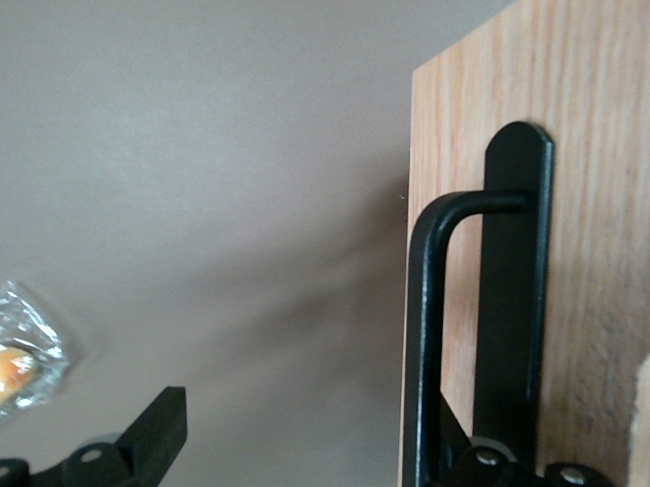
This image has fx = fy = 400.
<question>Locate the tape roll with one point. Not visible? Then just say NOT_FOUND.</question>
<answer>NOT_FOUND</answer>
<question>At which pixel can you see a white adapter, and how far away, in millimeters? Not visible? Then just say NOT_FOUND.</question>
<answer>NOT_FOUND</answer>
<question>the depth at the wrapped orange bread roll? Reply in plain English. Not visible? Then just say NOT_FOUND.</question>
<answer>Approximately 308 mm.</answer>
